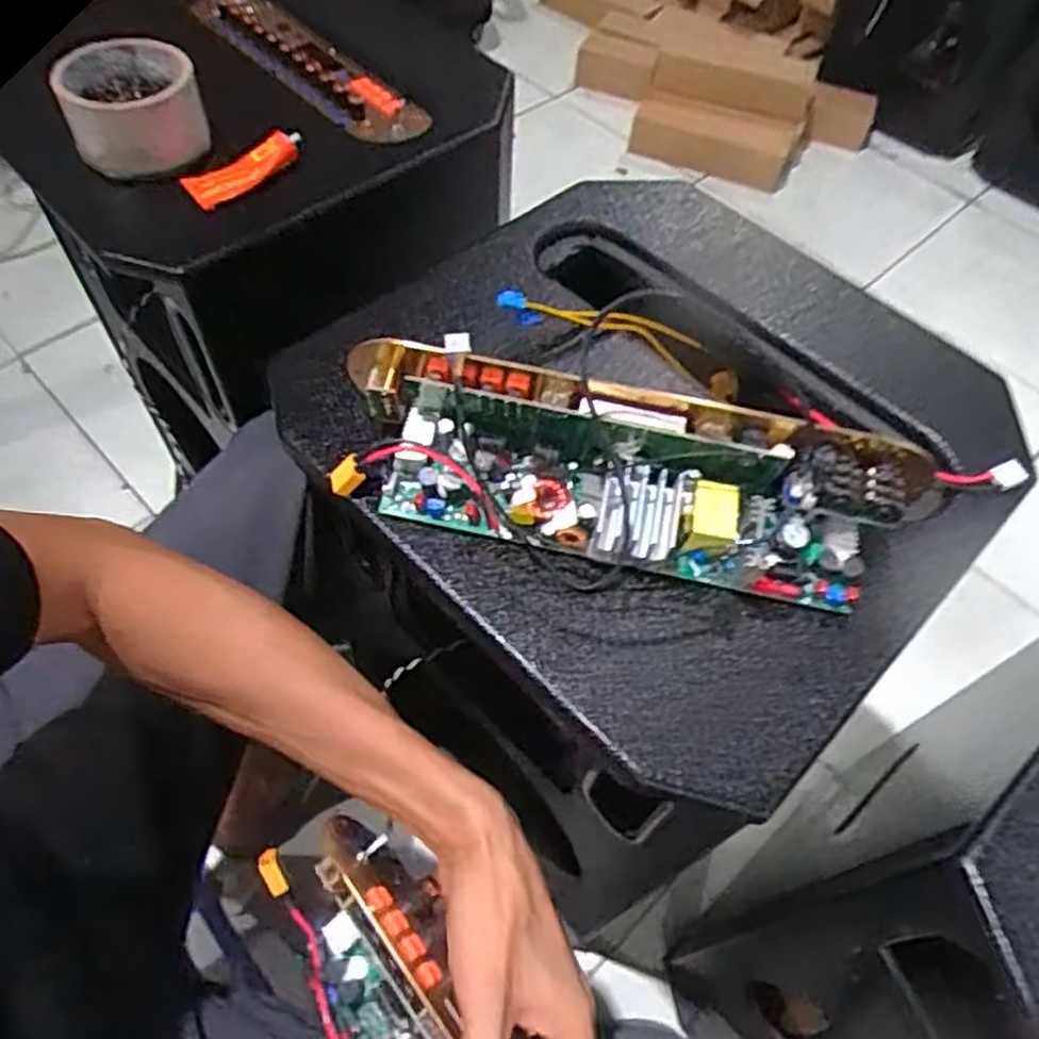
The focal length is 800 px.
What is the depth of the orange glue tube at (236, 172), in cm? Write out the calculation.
Opposite edges: (188, 195), (301, 139)
True span ≈ 8.7 cm
Apparent span = √((301 − 188)² + (195 − 139)²) = 126 px
Distance = focal length × true span / apparent span = 800 × 8.7 / 126 = 55.2 cm
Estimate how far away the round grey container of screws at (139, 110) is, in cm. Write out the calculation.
Opposite edges: (59, 109), (205, 109)
True span ≈ 10.1 cm
Apparent span = 205 − 59 = 146 px
Distance = focal length × true span / apparent span = 800 × 10.1 / 146 = 55.3 cm
